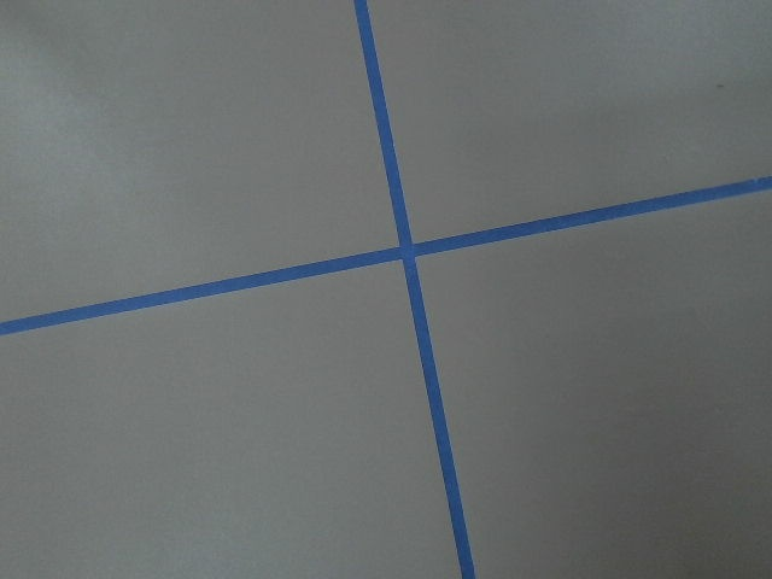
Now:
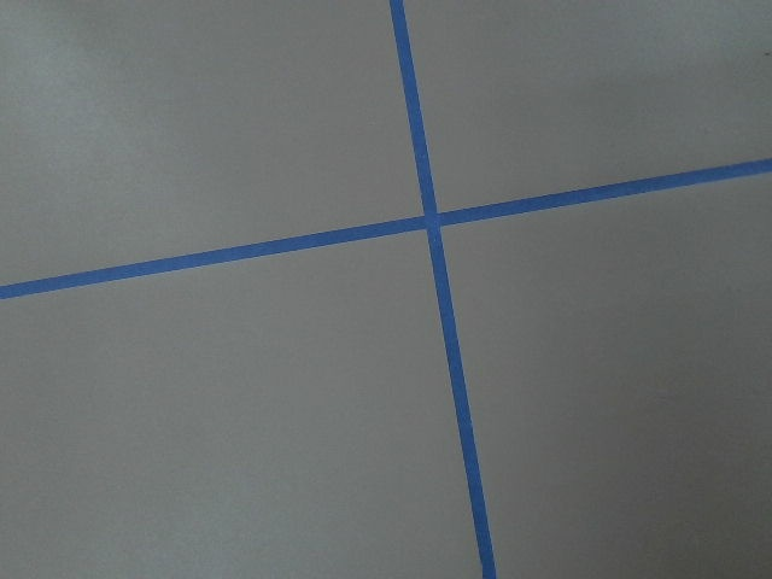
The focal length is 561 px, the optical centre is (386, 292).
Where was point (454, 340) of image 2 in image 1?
[431, 365]
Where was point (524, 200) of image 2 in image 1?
[494, 230]
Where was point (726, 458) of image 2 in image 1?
[695, 472]
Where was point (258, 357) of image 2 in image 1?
[244, 386]
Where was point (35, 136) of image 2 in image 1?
[27, 179]
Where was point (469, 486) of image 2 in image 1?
[450, 506]
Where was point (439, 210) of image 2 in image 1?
[414, 241]
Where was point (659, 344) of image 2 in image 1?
[627, 364]
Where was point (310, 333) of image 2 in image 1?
[294, 362]
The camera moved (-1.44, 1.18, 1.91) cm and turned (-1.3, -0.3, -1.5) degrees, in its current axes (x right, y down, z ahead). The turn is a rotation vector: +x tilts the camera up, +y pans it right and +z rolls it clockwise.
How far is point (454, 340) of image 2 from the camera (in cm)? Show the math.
Same point in image 1: (431, 365)
Lens distortion: small
Corrected for the turn = (431, 365) rotated by (1.3, 0.3, 1.5) degrees = (432, 353)
Shift in x = 432 - 454 = -22 px
Pixels from centre = 432 - 386 = 46 px
Depth = (focal length × move right - pixels from centre × move ahead) / shift = (561 × (-1.44) - 46 × 1.91) / (-22) = (-807.84 - 87.86) / (-22) = -895.7 / (-22) = 40.7 cm
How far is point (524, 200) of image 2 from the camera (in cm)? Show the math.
Same point in image 1: (494, 230)
Lens distortion: small
Corrected for the turn = (494, 230) rotated by (1.3, 0.3, 1.5) degrees = (499, 220)
Shift in x = 499 - 524 = -25 px
Pixels from centre = 499 - 386 = 113 px
Depth = (focal length × move right - pixels from centre × move ahead) / shift = (561 × (-1.44) - 113 × 1.91) / (-25) = (-807.84 - 215.83) / (-25) = -1023.67 / (-25) = 40.9 cm
